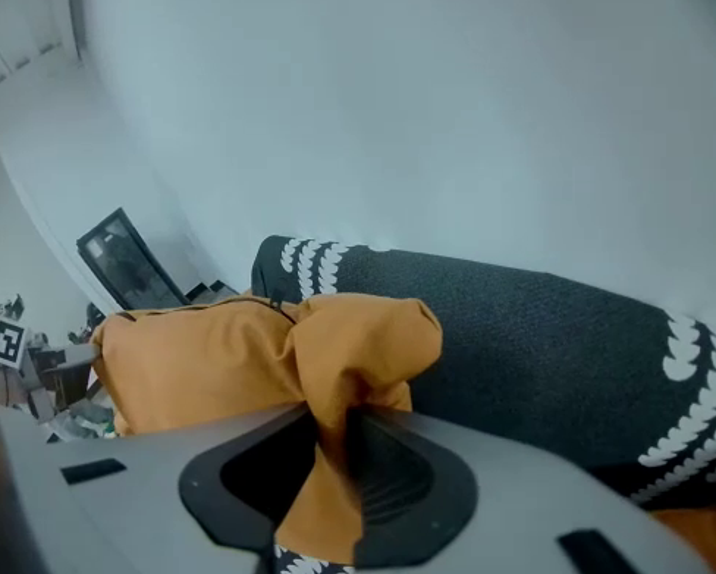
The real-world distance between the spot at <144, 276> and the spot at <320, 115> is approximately 153.9 centimetres.
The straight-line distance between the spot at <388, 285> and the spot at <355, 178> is 16.1 centimetres.
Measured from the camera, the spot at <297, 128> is 30.3 centimetres away.
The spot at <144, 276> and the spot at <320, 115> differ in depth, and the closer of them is the spot at <320, 115>.
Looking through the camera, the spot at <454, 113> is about 18.5 centimetres away.
